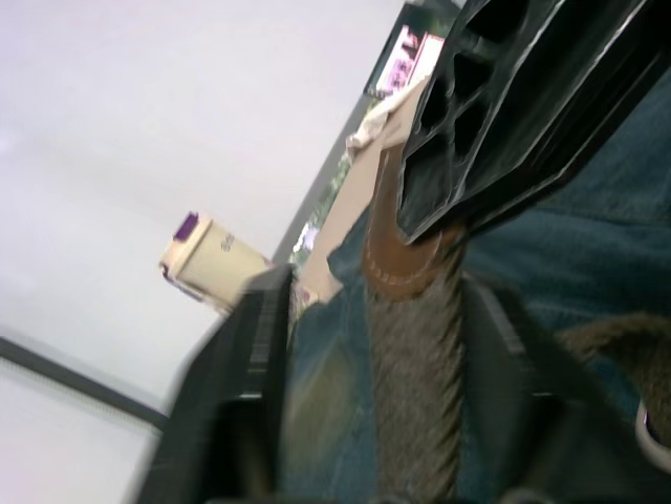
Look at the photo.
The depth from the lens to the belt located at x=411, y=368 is 3.5 inches.
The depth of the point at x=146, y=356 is 27.9 inches.
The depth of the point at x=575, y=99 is 2.5 inches.
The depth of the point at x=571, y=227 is 8.4 inches.
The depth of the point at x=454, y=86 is 3.4 inches.
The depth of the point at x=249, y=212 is 33.6 inches.
